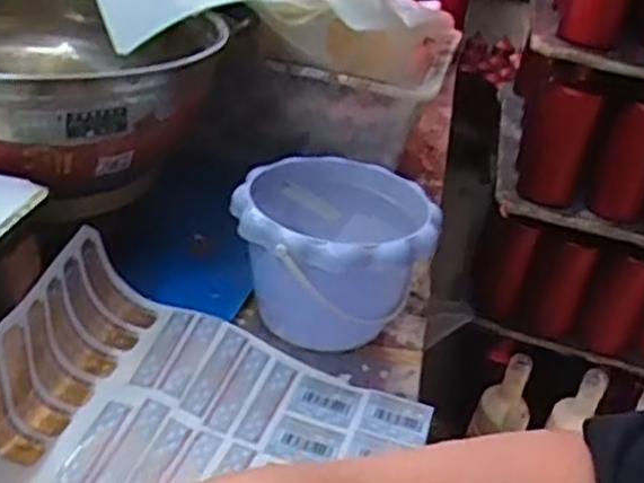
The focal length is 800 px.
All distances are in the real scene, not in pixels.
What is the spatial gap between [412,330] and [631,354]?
85.4 cm

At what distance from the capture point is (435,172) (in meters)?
1.000

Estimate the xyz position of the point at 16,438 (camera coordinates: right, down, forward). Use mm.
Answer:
(-197, 127, 507)

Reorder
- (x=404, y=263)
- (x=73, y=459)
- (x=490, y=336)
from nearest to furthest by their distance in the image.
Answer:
(x=73, y=459) → (x=404, y=263) → (x=490, y=336)

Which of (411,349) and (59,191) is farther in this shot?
(411,349)

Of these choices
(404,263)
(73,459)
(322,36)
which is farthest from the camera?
(322,36)

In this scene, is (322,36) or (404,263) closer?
(404,263)

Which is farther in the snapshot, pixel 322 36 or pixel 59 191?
pixel 322 36

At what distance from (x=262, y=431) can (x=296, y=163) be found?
0.230 metres

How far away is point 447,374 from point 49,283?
0.941 meters

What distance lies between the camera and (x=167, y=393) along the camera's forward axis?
21.90 inches

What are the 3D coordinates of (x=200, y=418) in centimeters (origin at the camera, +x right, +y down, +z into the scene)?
(-8.4, 12.2, 55.0)

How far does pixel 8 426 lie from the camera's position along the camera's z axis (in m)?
0.508

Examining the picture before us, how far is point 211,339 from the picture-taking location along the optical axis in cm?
60.6

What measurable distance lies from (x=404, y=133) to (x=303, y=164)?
19.0cm

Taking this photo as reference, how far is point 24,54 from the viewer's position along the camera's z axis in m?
0.739

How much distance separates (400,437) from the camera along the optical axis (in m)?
0.574

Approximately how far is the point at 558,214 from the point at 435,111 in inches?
9.38

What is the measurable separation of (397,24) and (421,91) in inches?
2.96

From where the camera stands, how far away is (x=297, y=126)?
2.766 feet

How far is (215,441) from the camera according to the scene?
536 millimetres

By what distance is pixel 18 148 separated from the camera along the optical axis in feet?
1.773

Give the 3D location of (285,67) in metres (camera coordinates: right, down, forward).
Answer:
(-0.036, -0.176, 0.807)
